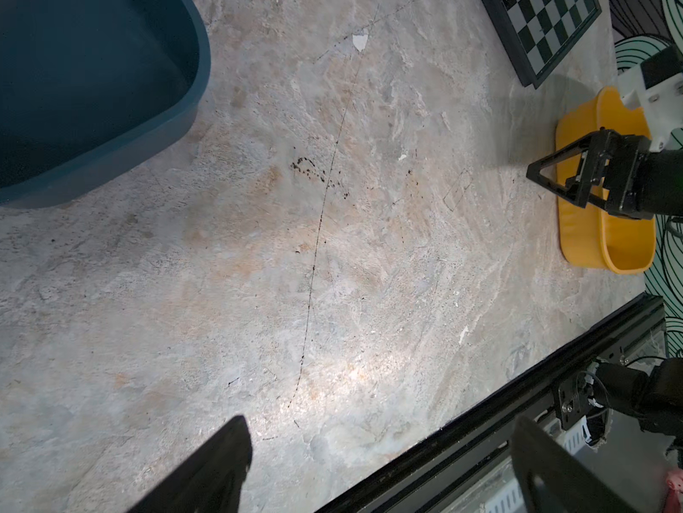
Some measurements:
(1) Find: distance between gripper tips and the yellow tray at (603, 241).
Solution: The gap is 42 cm.
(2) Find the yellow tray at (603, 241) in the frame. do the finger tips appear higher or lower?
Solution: The finger tips are lower in the frame.
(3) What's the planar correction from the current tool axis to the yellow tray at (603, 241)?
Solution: It's 30 cm to the right and 6 cm down in the gripper's frame.
